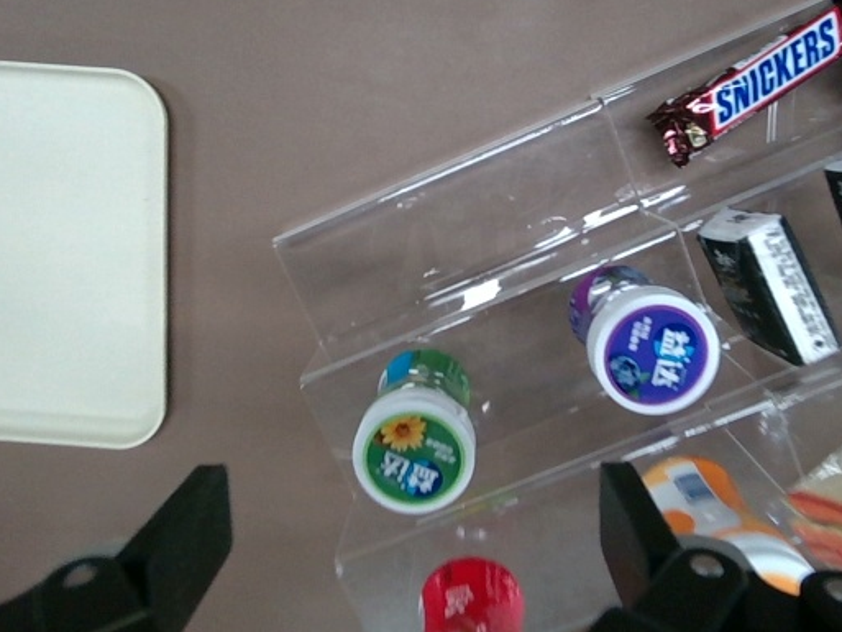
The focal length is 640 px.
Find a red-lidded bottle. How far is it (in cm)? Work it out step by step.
Position in the image: (470, 598)
Opposite edges: (422, 600), (524, 600)
Size in pixels = 524 - 422 = 102 px
Real size ≈ 4.8 cm
Depth = focal length × real size / size in pixels = 640 × 4.8 / 102 = 30.1 cm
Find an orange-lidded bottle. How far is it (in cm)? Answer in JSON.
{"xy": [714, 506], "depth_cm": 26.0}
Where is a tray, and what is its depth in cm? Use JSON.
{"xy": [43, 253], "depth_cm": 44.3}
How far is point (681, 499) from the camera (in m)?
0.273
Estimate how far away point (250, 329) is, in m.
0.449
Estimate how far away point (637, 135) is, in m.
0.425
